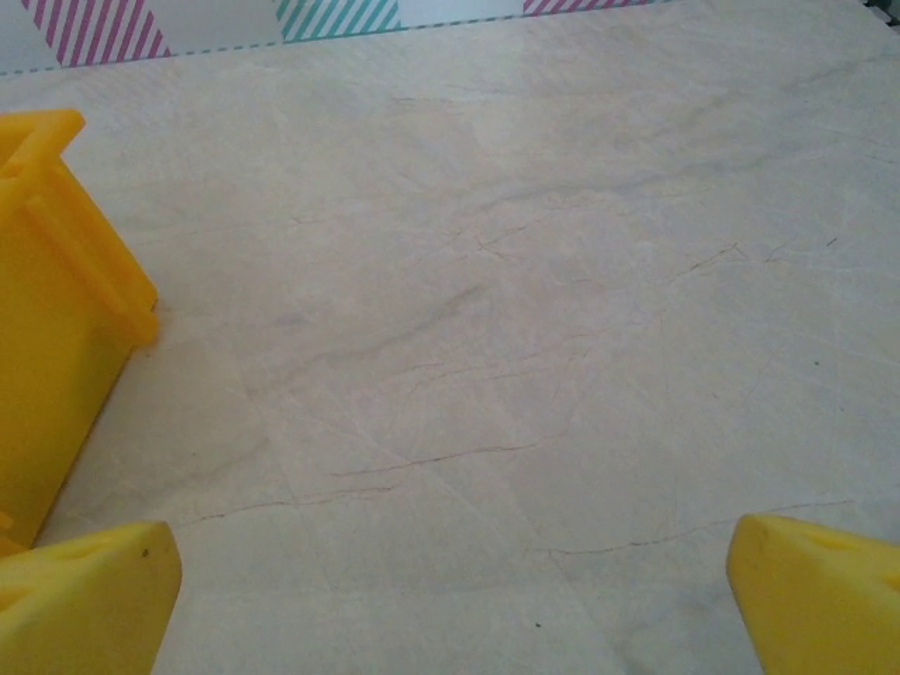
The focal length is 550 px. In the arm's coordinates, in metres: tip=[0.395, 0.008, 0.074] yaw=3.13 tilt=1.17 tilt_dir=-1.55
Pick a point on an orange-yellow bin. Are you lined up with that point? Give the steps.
Orange-yellow bin: pixel (56, 296)
Going straight down, the gripper lands at: (472, 636)
Offset right in the image: about -0.122 m
Offset up in the image: about 0.088 m
Image right, in the arm's axes = (cos(yaw), sin(yaw)) = (cos(3.13), sin(3.13)) = (-1.000, 0.012)
Image up, in the arm's axes = (-sin(yaw), cos(yaw)) = (-0.012, -1.000)
Move = offset right * image right + offset up * image up = -0.122 * (-1.000, 0.012) + 0.088 * (-0.012, -1.000) = (0.121, -0.089) m
Goal = tip + move = (0.395, 0.008) + (0.121, -0.089) = (0.516, -0.081) m
Length of the move = sqrt(0.121^2 + (-0.089)^2) = 0.150 m
Lined up (within 0.02 m)? 0.150 >= 0.02, so no
